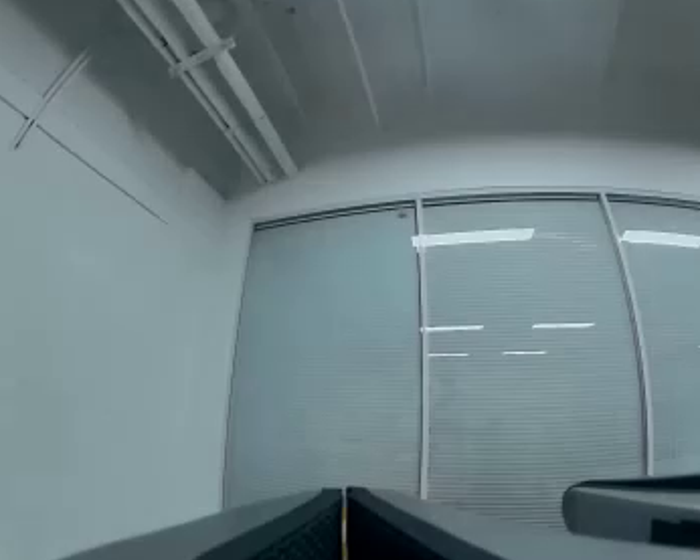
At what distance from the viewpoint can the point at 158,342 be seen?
1.40 m

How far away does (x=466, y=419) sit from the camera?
1.30 meters

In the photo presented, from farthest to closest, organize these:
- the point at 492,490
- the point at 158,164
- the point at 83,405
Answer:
1. the point at 158,164
2. the point at 492,490
3. the point at 83,405

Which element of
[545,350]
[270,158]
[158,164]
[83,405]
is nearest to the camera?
[83,405]

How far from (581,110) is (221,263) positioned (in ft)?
9.57

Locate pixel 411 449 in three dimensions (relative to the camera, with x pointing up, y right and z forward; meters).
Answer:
(-0.801, 0.304, 1.289)

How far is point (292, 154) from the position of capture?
7.499ft

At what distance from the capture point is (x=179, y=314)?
1587 mm

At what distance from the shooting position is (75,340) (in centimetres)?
97.6

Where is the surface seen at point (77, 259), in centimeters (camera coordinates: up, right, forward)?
(13.9, -115.3, 105.8)

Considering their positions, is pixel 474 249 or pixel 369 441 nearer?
pixel 369 441

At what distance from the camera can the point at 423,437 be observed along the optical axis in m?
1.29

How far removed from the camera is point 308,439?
4.618ft

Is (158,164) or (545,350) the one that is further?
(158,164)

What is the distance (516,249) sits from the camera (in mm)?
1619

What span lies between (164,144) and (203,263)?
78.1 centimetres

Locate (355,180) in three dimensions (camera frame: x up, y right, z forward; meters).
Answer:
(0.660, 0.034, 2.034)

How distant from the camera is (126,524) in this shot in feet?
2.93

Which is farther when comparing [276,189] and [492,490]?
[276,189]

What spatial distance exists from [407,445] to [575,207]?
1715 millimetres

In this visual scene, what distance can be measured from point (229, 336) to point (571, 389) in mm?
1899

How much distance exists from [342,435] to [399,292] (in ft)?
2.69

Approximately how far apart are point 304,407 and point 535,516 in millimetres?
1283
